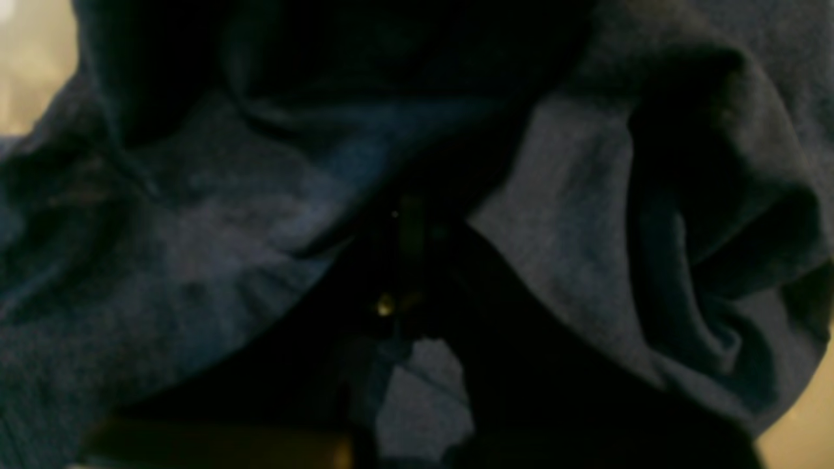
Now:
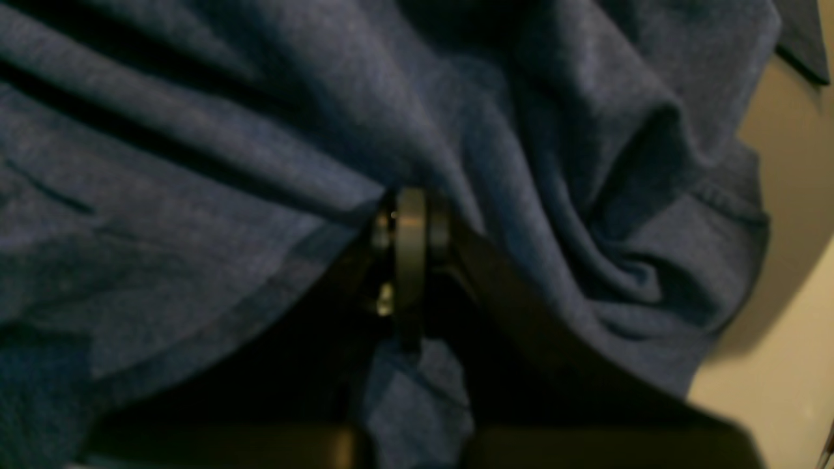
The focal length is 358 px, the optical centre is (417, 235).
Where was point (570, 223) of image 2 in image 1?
[680, 265]
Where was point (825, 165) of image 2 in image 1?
out of view
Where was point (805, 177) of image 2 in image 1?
out of view
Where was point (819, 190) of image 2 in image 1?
out of view
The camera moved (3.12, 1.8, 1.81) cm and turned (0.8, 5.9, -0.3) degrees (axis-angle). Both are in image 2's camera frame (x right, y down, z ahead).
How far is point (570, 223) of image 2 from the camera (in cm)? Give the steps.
In image 1: (680, 265)
Lens distortion: small
Without the rotation = (680, 265) rotated by (-0.8, -5.9, 0.3) degrees = (627, 269)
Disparity in x = 627 - 570 = 57 px
Pixels from centre = 627 - 417 = 210 px
Depth = (focal length * move right - pixels from centre * move ahead) / disparity = (358 * 3.12 - 210 * 1.81) / 57 = (1116.96 - 380.1) / 57 = 736.86 / 57 = 12.9 cm
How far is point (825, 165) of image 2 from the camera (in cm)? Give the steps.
In image 1: out of view, so can't triangulate
Estimated depth ≈ 16.3 cm
